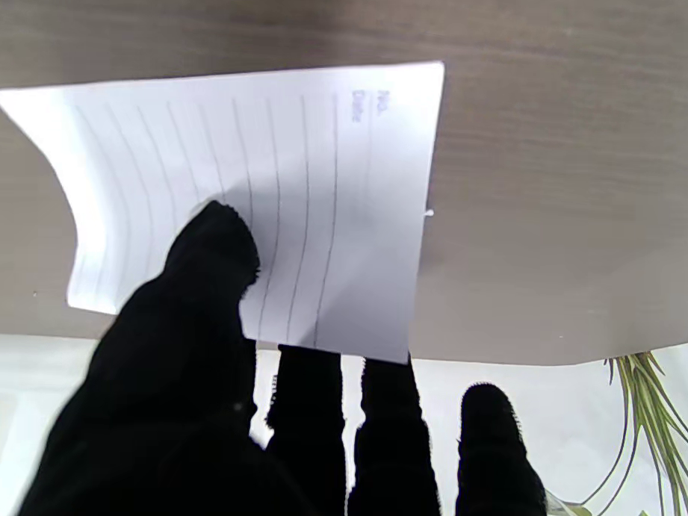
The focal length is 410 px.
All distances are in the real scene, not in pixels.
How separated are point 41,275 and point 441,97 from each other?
0.736ft

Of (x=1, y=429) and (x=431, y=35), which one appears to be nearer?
(x=431, y=35)

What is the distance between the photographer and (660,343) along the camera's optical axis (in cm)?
34.5

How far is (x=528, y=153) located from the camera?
0.115 meters

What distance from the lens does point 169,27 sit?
0.076 metres

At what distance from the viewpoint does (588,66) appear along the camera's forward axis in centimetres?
8.8

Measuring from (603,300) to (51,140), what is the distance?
0.268 meters

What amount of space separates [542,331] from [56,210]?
314mm

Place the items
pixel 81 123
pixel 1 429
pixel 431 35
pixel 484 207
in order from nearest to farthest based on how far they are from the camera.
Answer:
pixel 431 35
pixel 81 123
pixel 484 207
pixel 1 429

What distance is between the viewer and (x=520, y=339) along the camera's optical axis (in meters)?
0.346

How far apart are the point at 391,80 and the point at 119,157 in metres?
0.079

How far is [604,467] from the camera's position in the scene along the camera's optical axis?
0.433 meters

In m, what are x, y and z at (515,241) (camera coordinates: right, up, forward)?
(0.068, 0.006, 0.168)

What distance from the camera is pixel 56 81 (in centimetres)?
8.8

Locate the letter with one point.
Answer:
[266,202]

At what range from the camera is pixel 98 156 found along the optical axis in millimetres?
113

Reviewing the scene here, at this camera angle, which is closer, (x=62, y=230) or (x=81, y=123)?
(x=81, y=123)

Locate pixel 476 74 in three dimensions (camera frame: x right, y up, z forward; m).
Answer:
(0.028, 0.039, 0.089)
